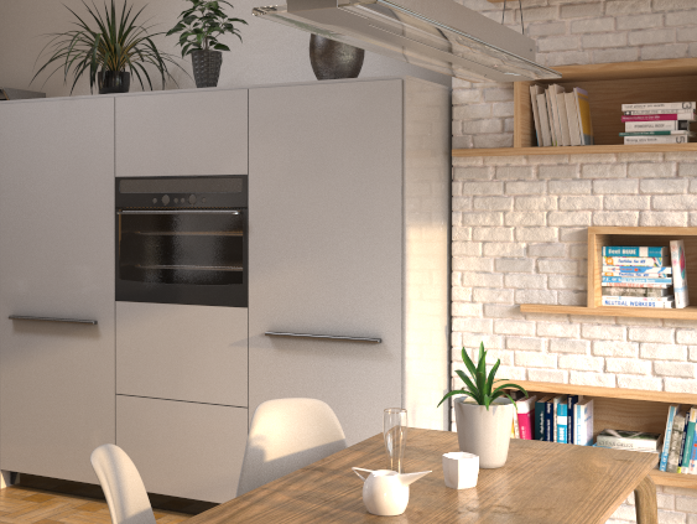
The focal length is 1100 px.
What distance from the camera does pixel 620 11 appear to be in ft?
15.3

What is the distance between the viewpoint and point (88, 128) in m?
5.25

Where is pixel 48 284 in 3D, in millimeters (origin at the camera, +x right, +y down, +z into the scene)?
(-1499, 113, 5400)

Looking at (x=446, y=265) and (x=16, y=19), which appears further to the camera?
(x=16, y=19)

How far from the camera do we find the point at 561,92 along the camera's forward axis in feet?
16.2

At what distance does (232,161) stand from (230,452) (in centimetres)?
132

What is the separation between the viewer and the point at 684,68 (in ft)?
15.1

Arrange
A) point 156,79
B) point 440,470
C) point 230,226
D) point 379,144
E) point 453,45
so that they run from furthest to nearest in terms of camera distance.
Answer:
point 156,79 > point 230,226 > point 379,144 > point 440,470 > point 453,45

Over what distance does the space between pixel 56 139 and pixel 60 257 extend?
0.59m

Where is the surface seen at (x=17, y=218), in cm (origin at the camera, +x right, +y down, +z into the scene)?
(-168, -22, 547)

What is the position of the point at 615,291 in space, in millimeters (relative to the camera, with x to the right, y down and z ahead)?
(1134, 124, 4796)

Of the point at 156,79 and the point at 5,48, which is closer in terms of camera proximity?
the point at 156,79

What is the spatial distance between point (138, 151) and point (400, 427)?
2776 mm

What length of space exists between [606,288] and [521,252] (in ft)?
1.26

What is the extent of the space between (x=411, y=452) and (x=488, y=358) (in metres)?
1.88

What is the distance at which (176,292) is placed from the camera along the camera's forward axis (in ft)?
16.7

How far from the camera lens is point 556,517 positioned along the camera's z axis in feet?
8.31

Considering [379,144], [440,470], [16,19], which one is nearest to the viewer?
[440,470]

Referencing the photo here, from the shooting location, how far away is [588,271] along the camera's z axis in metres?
4.70

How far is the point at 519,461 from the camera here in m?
3.08

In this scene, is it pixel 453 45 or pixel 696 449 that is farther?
pixel 696 449

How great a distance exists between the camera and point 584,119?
4870 mm

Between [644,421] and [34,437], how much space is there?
2934mm
